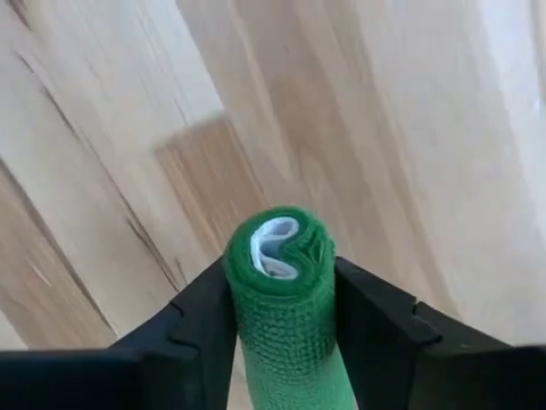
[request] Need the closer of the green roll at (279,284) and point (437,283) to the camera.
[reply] the green roll at (279,284)
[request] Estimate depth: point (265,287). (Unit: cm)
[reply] 8.3 centimeters
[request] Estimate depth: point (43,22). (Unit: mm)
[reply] 127 millimeters
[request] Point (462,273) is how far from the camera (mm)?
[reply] 150 millimeters
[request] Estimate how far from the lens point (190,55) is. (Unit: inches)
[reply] 5.1 inches
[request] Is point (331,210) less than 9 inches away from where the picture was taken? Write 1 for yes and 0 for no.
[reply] 1
